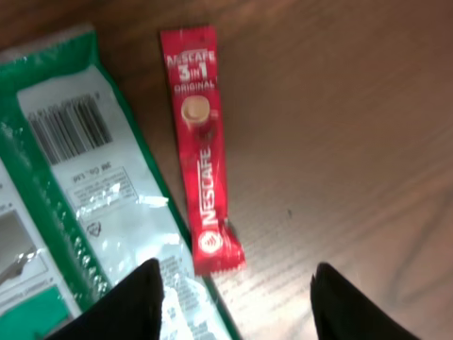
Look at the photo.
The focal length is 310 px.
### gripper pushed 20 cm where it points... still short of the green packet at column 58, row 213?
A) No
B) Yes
A) No

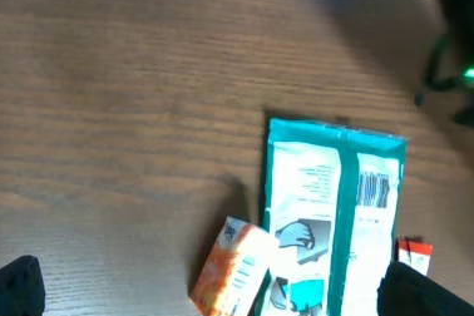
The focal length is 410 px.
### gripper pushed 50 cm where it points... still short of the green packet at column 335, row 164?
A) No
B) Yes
A) No

